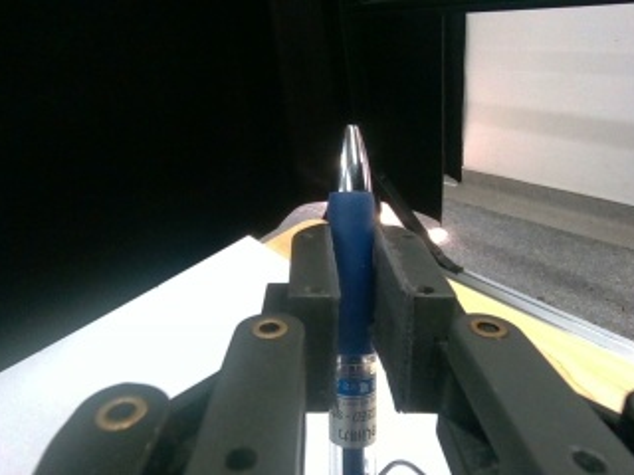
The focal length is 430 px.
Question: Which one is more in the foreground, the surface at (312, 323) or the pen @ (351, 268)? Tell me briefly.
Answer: the surface at (312, 323)

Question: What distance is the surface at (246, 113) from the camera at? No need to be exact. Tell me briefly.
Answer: 1.14 meters.

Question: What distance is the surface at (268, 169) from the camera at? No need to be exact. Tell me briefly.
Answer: Around 1.24 meters.

